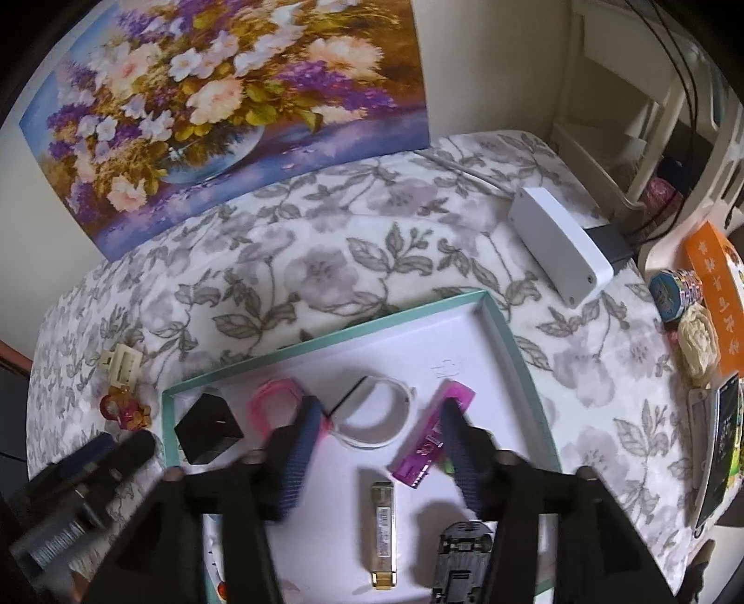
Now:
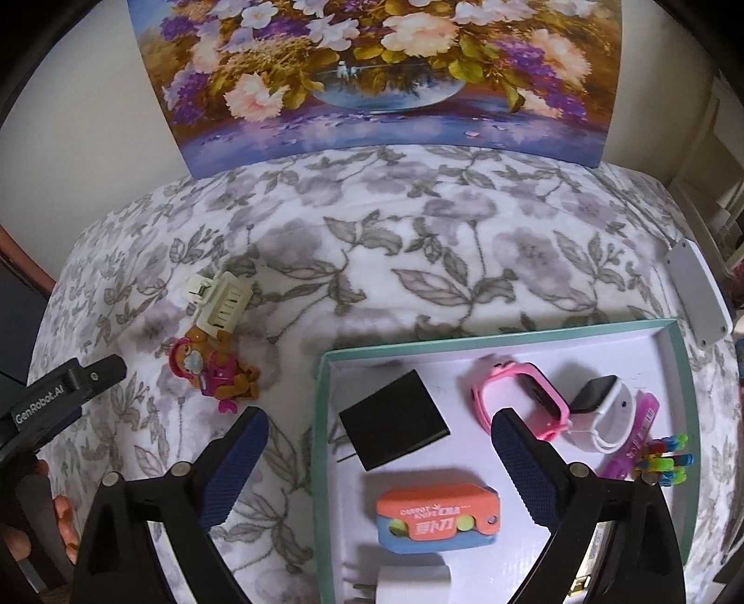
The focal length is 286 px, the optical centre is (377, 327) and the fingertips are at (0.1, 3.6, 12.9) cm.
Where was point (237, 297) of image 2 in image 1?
[134, 358]
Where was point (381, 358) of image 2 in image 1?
[198, 387]
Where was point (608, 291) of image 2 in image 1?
[406, 281]
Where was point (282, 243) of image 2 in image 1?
[152, 313]
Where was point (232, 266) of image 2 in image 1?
[129, 337]
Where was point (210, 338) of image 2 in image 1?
[122, 391]
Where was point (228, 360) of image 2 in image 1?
[129, 403]
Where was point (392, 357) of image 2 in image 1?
[204, 386]
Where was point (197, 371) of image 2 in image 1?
[117, 415]
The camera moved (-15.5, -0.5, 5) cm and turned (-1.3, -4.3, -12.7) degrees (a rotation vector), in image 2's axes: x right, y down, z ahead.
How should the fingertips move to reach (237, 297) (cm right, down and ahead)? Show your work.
In image 1: (134, 358)
Lens distortion: too large to triangulate
Estimated depth ≈ 21.7 cm
Right of the camera ≈ -11.6 cm
Down from the camera ≈ -2.5 cm
Offset = (right, down, depth) − fingertips = (-11.6, -2.5, 21.7) − (0.1, 3.6, 12.9) = (-11.7, -6.1, 8.8) cm
Between the fingers? no
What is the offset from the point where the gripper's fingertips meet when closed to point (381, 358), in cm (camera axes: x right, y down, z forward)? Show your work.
In image 1: (198, 387)
Lens distortion: too large to triangulate
Estimated depth ≈ 17.8 cm
Right of the camera = (x − centre x) × depth / focal length = (381 − 377) × 17.8 / 286 = 0.2 cm
Down from the camera = (y − centre y) × depth / focal length = (358 − 327) × 17.8 / 286 = 1.9 cm
Offset = (right, down, depth) − fingertips = (0.2, 1.9, 17.8) − (0.1, 3.6, 12.9) = (0.1, -1.7, 4.9) cm
Between the fingers? no
